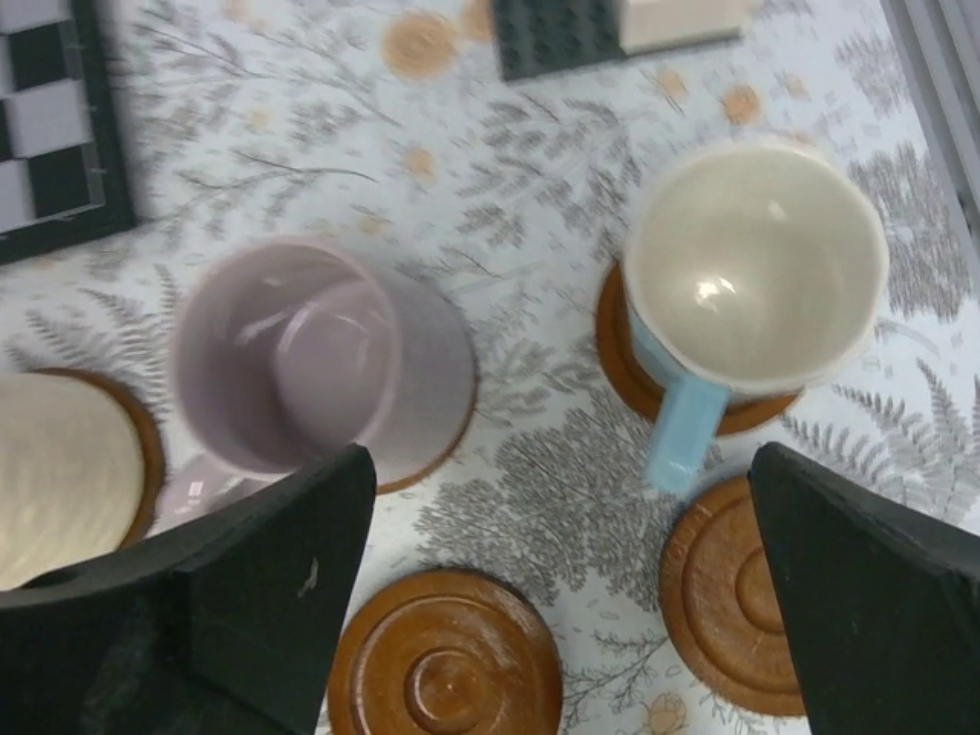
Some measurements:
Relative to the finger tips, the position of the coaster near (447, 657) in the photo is lower.
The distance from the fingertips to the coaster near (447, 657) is 20.3 cm.
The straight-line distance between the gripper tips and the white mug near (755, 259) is 17.2 cm.
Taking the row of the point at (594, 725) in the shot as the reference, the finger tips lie above it.
